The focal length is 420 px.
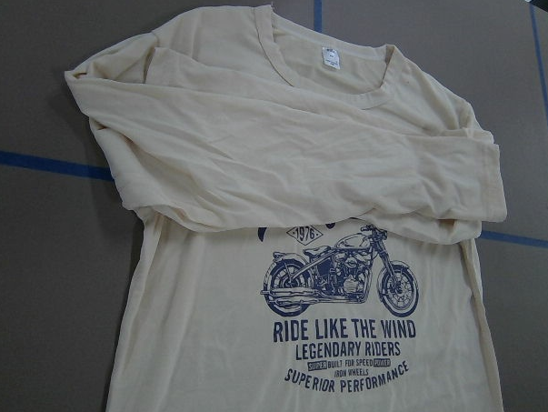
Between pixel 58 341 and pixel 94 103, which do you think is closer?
pixel 58 341

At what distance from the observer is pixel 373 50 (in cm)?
49.4

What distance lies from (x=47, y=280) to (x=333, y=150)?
0.915 feet

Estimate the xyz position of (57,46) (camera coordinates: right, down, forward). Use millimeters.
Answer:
(-173, -127, 335)

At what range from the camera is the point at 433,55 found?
1.780ft

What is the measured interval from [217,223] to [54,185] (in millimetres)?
126

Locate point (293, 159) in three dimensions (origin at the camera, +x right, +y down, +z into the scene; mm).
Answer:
(18, -44, 406)

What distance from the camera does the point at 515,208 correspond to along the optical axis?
544 millimetres

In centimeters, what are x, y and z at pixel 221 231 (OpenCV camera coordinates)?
(-4.5, 2.2, 36.3)

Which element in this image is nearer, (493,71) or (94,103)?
(94,103)

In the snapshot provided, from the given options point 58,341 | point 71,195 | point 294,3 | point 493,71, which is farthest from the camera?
point 493,71

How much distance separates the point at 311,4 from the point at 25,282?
0.391 meters

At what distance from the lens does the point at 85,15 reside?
0.351 m

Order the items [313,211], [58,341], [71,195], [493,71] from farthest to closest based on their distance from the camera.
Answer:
1. [493,71]
2. [313,211]
3. [71,195]
4. [58,341]

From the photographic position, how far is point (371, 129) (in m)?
0.458

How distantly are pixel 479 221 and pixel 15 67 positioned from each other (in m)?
0.454

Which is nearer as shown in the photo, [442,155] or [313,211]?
[313,211]

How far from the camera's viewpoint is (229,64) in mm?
400

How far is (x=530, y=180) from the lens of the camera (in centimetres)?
57.1

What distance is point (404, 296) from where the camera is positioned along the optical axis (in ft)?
1.421

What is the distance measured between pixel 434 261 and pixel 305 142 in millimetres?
194

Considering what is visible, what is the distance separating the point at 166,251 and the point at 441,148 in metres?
0.323

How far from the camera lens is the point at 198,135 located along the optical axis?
0.359 meters
